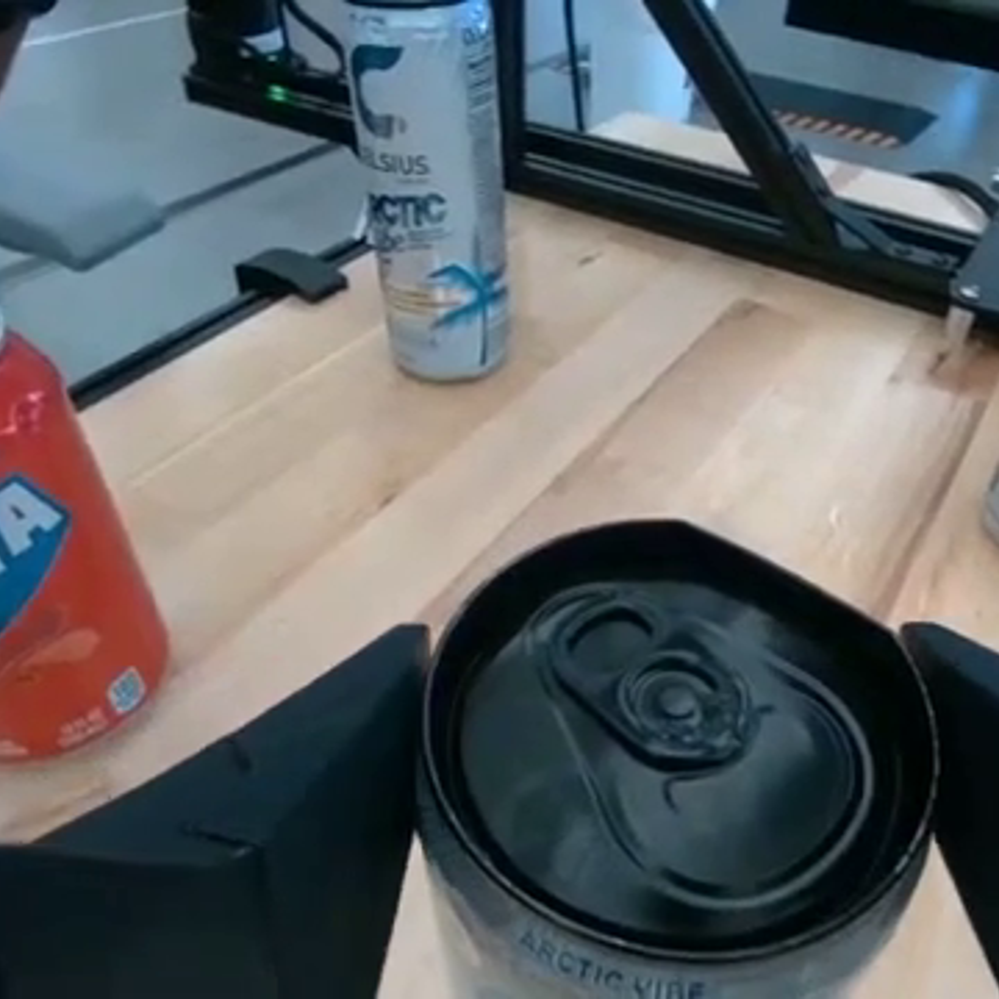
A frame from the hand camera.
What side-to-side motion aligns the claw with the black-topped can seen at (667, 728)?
0.003 m to the left
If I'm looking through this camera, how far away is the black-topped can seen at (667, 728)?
about 0.093 m
